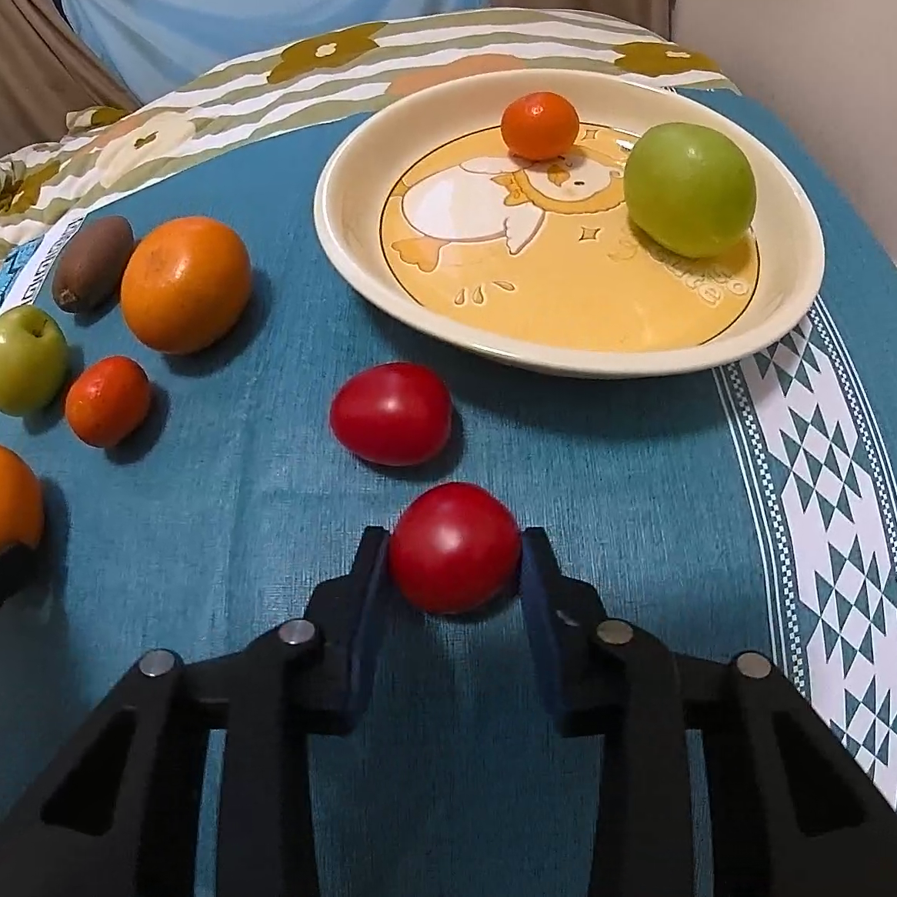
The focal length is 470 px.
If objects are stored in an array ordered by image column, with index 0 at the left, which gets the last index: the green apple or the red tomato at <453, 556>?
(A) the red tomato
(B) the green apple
(B) the green apple
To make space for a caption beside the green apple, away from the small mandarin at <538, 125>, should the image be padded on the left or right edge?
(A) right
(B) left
(A) right
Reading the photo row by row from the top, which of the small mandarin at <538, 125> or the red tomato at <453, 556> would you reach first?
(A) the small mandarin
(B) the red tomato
(A) the small mandarin
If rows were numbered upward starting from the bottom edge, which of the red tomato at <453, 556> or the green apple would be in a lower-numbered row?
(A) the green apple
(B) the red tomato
(B) the red tomato
